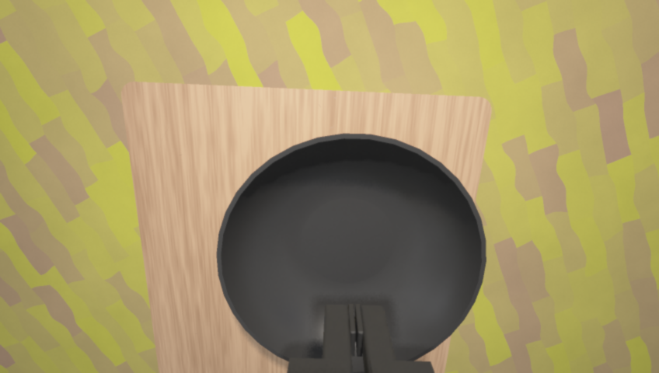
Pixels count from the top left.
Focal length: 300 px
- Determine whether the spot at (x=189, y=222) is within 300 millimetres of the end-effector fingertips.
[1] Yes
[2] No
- [1]
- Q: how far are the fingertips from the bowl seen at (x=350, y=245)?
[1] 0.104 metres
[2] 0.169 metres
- [1]
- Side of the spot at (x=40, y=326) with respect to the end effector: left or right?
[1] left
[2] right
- [1]
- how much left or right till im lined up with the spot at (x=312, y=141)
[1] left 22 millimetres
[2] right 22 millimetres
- [1]
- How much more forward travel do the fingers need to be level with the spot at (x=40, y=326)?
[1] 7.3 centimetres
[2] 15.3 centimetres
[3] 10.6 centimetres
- [3]
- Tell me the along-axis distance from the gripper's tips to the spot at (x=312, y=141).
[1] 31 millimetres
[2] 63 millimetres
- [2]
